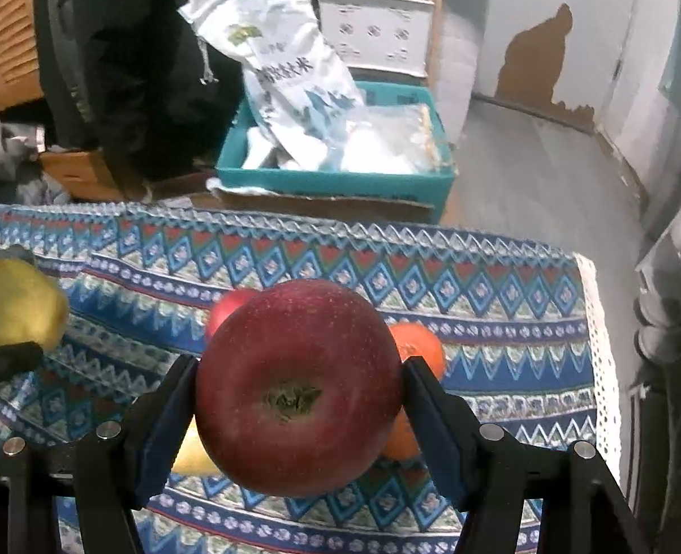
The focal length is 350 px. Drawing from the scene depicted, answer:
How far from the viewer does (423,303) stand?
1.116 feet

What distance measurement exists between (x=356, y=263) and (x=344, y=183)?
170 millimetres

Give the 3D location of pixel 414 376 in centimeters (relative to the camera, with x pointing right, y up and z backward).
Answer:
(2.2, -2.8, -9.6)

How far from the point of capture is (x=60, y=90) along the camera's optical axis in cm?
46.6

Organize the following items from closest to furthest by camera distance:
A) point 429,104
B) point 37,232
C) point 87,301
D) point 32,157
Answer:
point 87,301 < point 37,232 < point 429,104 < point 32,157

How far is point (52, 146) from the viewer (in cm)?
76.6

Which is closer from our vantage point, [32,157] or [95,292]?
[95,292]

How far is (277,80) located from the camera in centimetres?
44.6

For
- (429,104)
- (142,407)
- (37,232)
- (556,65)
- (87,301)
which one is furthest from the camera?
(556,65)

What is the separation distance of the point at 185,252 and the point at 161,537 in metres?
0.29

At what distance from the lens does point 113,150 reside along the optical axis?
534 mm

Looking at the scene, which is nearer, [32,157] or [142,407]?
[142,407]

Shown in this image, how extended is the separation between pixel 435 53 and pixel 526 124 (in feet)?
3.19

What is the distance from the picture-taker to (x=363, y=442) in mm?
86

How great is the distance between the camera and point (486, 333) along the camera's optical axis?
32.5cm

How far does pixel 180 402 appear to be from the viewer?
0.09m

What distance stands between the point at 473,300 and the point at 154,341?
0.32 metres

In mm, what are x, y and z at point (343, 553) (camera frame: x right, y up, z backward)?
(9, -213, -209)

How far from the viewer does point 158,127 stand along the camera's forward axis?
0.59 meters

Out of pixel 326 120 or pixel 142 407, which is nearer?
pixel 142 407

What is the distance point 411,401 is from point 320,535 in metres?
0.21

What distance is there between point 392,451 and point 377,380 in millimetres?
186

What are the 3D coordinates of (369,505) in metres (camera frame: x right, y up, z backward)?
(0.028, -0.183, -0.239)
